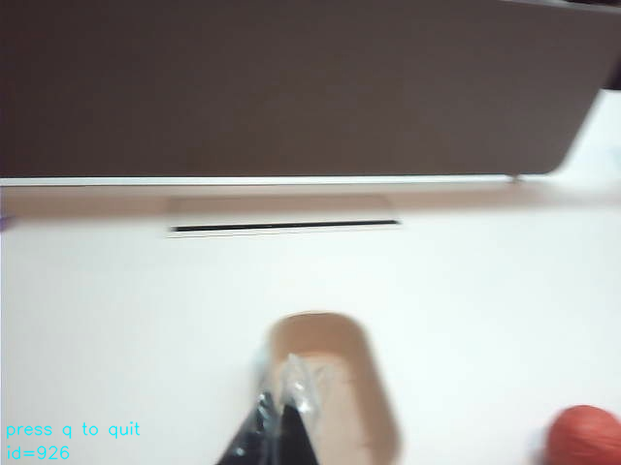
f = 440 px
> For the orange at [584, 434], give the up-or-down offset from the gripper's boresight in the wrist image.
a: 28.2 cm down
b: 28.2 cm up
a
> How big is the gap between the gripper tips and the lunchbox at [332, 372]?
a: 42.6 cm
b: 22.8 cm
a
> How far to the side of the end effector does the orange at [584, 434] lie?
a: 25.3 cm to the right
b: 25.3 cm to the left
a
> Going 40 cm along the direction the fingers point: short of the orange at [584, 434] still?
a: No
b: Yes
a
